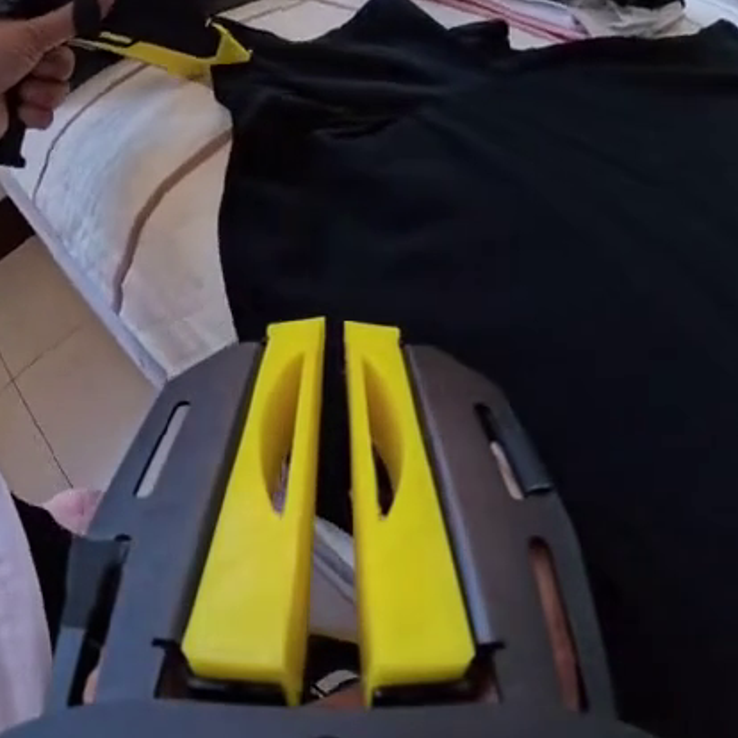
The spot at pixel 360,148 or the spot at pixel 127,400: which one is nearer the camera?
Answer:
the spot at pixel 360,148
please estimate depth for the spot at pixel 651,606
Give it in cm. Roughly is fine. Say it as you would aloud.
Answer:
seventeen centimetres
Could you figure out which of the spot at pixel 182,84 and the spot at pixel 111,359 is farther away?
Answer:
the spot at pixel 111,359
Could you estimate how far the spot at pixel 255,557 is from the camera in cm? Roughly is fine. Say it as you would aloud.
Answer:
seven centimetres
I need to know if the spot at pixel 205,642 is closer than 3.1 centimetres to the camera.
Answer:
no
